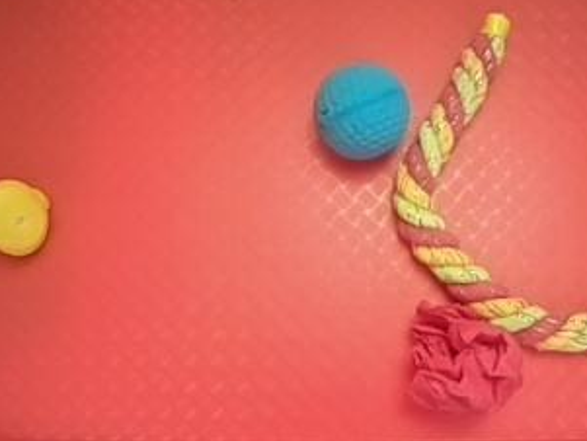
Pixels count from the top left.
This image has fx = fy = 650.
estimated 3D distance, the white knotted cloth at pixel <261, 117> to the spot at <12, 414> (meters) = can't see any white knotted cloth
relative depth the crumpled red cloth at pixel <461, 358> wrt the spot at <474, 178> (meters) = -0.049
